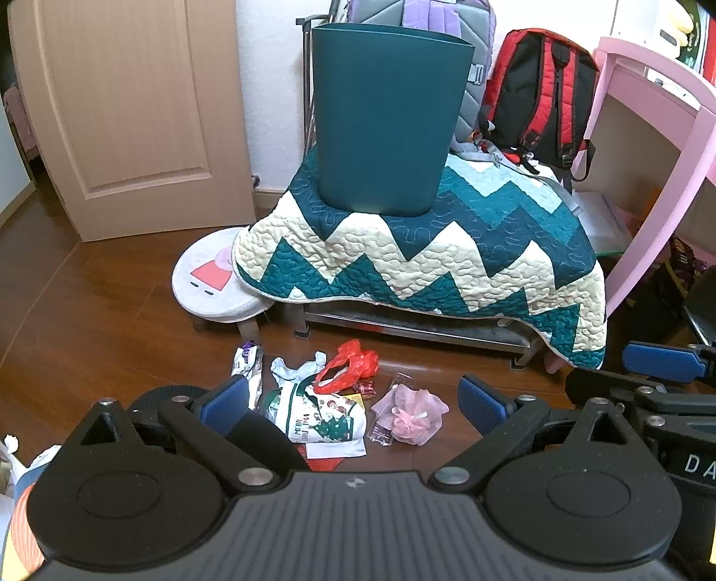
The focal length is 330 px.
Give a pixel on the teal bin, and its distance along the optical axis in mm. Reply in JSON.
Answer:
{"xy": [385, 121], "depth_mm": 412}

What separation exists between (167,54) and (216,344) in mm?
812

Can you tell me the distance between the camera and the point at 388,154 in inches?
17.90

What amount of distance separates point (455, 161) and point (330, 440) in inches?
26.33

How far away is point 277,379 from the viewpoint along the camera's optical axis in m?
0.75

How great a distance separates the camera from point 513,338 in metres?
0.73

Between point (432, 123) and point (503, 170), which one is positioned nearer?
point (432, 123)

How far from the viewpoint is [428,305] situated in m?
0.64

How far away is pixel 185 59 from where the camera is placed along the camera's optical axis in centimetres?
64.2

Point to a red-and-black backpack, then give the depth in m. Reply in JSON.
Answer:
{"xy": [541, 94], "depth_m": 0.609}

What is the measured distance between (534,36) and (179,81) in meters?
0.93

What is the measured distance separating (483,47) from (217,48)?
0.65 m

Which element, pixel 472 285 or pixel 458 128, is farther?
pixel 458 128

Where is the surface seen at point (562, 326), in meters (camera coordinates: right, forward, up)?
(0.438, 0.611, -0.063)

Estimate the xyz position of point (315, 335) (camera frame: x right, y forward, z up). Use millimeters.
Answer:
(-99, 842, -97)

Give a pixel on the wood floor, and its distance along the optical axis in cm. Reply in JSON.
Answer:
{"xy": [90, 313], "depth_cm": 83.8}

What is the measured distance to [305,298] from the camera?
2.157 ft

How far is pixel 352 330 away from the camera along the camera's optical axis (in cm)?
86.0

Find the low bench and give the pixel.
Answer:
(416, 320)

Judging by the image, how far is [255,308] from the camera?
0.72 m

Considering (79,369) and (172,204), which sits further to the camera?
(172,204)
